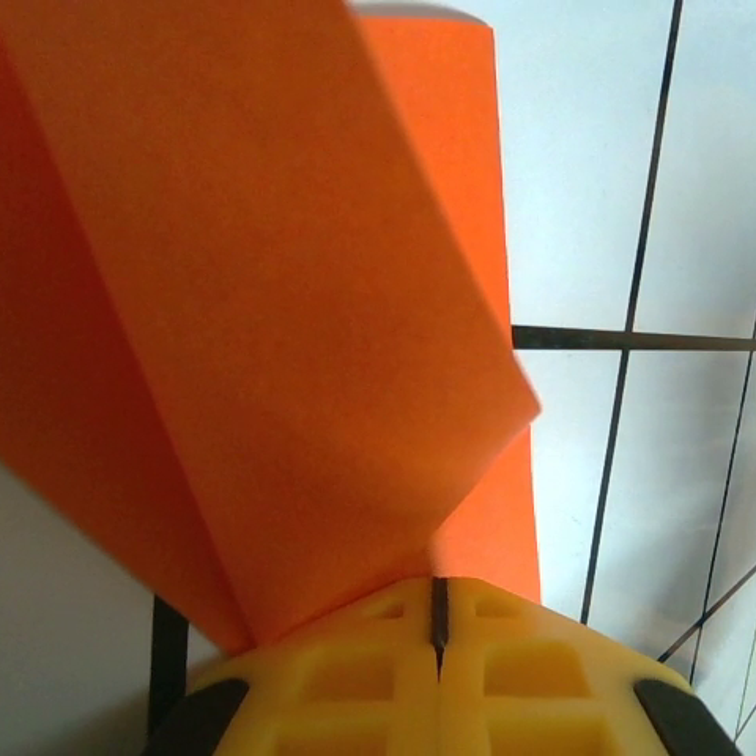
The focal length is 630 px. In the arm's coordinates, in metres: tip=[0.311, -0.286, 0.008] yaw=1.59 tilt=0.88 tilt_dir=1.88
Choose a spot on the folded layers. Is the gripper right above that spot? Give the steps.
Folded layers: pixel (244, 315)
Where the gripper would land: (421, 599)
Gap right in the picture ≈ -0.029 m
Gap up in the picture ≈ 0.048 m
Picture right, in the arm's axes = (cos(yaw), sin(yaw)) = (cos(1.59), sin(1.59)) = (-0.019, 1.000)
Picture up, in the arm's axes = (-sin(yaw), cos(yaw)) = (-1.000, -0.019)
Move = gap right · picture right + gap up · picture up = -0.029 · (-0.019, 1.000) + 0.048 · (-1.000, -0.019) = (-0.047, -0.030) m
New position = tip + move = (0.311, -0.286) + (-0.047, -0.030) = (0.264, -0.316) m
Distance to move = √((-0.047)² + (-0.030)²) = 0.056 m
Lined up (within 0.02 m)? 0.056 ≥ 0.02, so no
